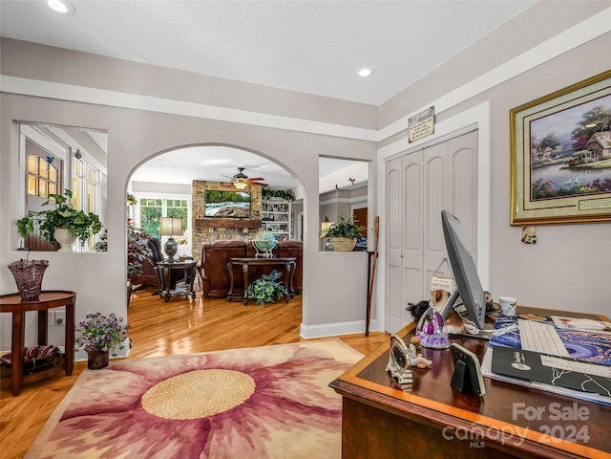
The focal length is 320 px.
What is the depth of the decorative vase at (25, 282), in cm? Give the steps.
Opposite edges: (7, 266), (48, 266)
Physical span: about 29.2 cm
Apparent span = 48 - 7 = 41 px
Distance = focal length * physical span / apparent span = 320 * 29.2 / 41 = 227.9 cm
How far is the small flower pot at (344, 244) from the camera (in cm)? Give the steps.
Opposite edges: (328, 241), (356, 241)
Physical span: about 32.3 cm
Apparent span = 356 - 328 = 28 px
Distance = focal length * physical span / apparent span = 320 * 32.3 / 28 = 369.1 cm
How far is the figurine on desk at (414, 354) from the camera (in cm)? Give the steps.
Opposite edges: (411, 337), (429, 368)
Physical span: about 9.6 cm
Apparent span = sqrt((429 - 411)^2 + (368 - 337)^2) = 36 px
Distance = focal length * physical span / apparent span = 320 * 9.6 / 36 = 85.3 cm
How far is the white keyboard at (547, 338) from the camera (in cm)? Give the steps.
Opposite edges: (518, 319), (569, 356)
Physical span: about 20.5 cm
Apparent span = sqrt((569 - 518)^2 + (356 - 319)^2) = 63 px
Distance = focal length * physical span / apparent span = 320 * 20.5 / 63 = 104.1 cm
